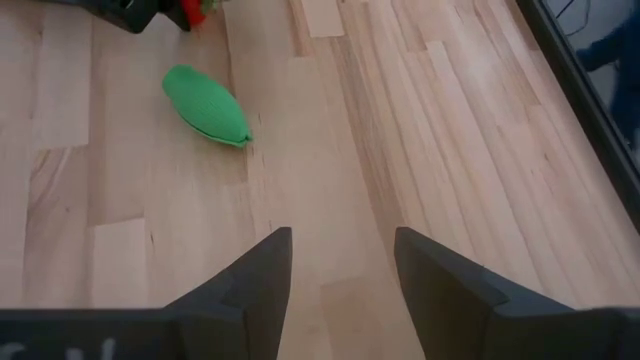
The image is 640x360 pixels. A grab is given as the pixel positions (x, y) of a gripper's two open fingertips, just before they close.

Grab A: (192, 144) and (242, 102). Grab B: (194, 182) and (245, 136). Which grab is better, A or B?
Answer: A

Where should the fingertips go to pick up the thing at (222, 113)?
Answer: [[187, 141], [233, 93]]

